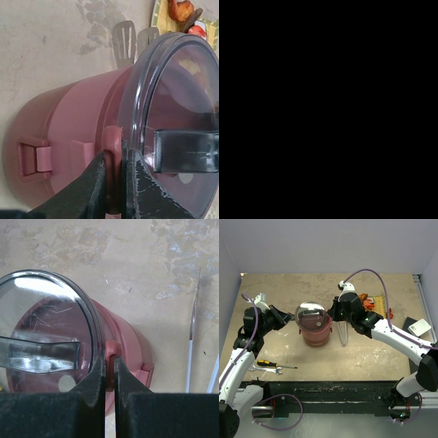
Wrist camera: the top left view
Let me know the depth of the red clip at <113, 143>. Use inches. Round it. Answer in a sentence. In camera coordinates, the red clip at <113, 143> has a depth of 5 in.
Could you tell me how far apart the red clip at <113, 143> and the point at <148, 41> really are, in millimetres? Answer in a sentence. The actual distance between the red clip at <113, 143> and the point at <148, 41> is close to 375 mm.
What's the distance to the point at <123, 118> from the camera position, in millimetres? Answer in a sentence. The point at <123, 118> has a depth from the camera of 161 mm.
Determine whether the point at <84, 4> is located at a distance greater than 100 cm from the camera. No.
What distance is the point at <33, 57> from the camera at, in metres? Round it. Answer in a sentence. From the viewpoint of this photo, the point at <33, 57> is 0.36 m away.
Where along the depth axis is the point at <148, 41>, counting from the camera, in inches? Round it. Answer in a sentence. From the lens, the point at <148, 41> is about 19 in away.
